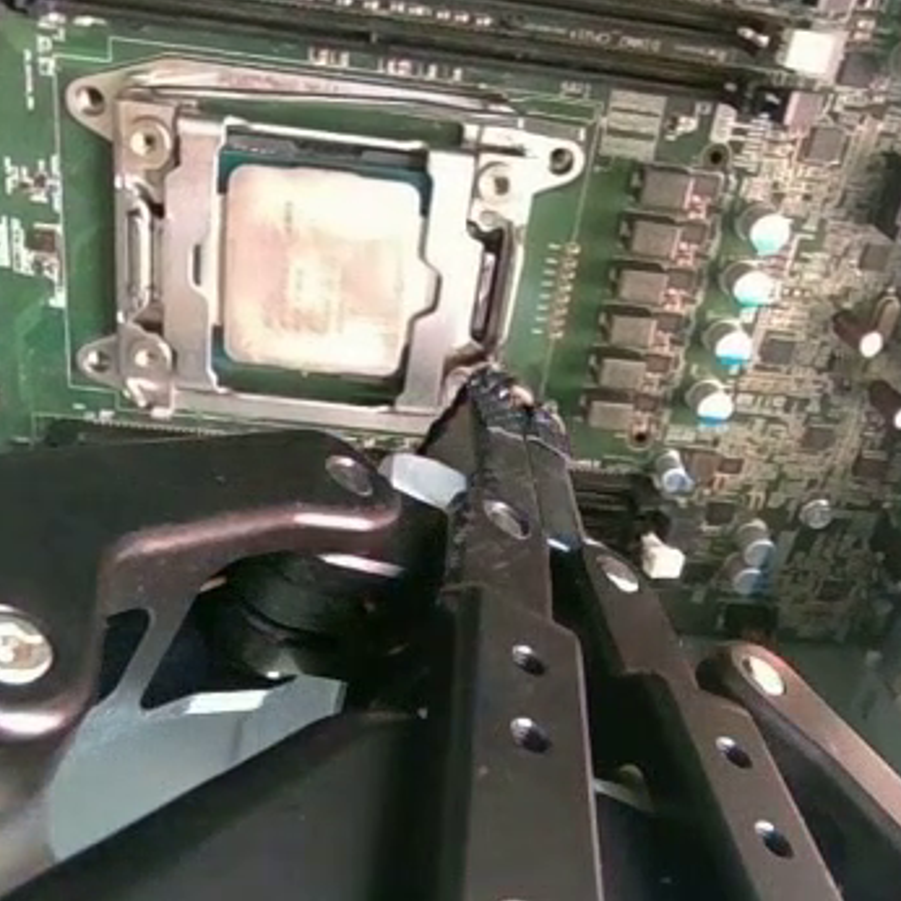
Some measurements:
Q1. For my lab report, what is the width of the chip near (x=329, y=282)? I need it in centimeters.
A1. I'd estimate 4.3 centimeters.

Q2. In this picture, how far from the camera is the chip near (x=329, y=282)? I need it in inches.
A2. About 8.4 inches from the camera.

